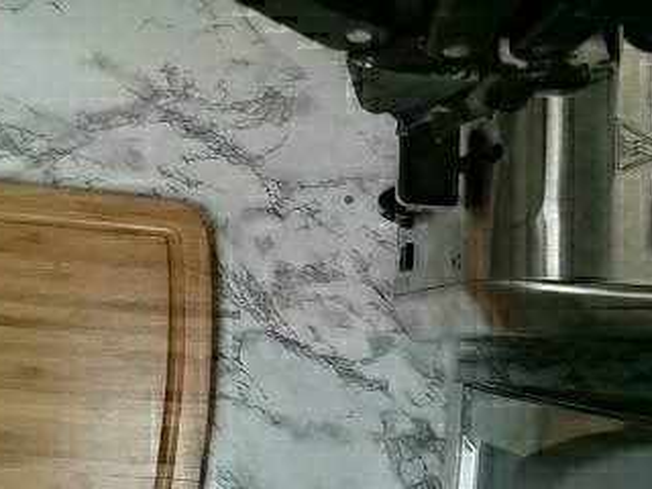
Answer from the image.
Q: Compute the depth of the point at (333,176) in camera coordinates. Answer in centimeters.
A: approx. 42.3 centimeters
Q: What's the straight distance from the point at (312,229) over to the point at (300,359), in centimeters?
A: approx. 8.6 centimeters
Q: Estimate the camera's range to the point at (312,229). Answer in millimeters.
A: approx. 418 millimeters
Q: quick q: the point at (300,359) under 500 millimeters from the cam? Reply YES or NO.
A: YES
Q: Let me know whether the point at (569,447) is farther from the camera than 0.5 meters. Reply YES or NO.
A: NO
